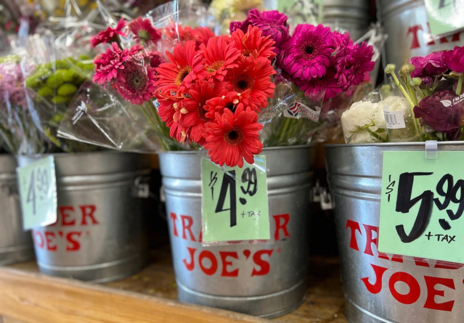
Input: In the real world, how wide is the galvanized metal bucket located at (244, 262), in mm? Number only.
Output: 253
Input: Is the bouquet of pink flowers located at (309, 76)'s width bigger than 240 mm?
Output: No
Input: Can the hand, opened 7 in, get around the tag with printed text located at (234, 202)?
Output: Yes
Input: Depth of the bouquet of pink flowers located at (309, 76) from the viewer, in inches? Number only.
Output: 30.8
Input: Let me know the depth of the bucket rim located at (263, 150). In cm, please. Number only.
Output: 86.3
